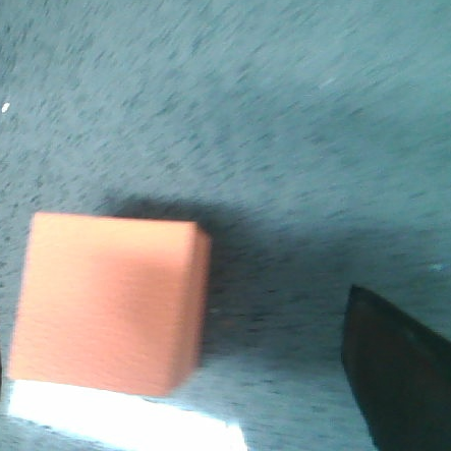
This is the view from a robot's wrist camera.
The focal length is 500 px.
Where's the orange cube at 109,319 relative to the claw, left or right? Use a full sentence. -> The side of the gripper that the orange cube at 109,319 is on is the left.
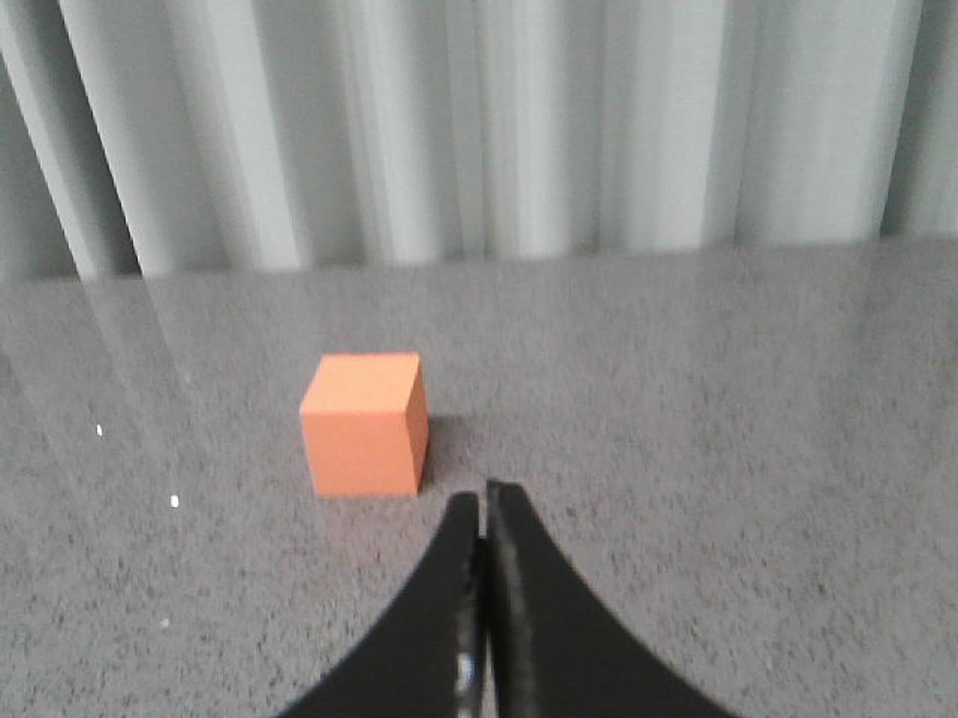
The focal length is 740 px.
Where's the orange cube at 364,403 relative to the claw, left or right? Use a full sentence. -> The side of the gripper that the orange cube at 364,403 is on is the left.
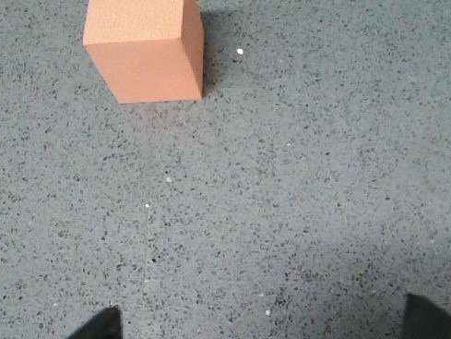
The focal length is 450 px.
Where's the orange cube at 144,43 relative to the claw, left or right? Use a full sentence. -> The side of the gripper that the orange cube at 144,43 is on is the left.
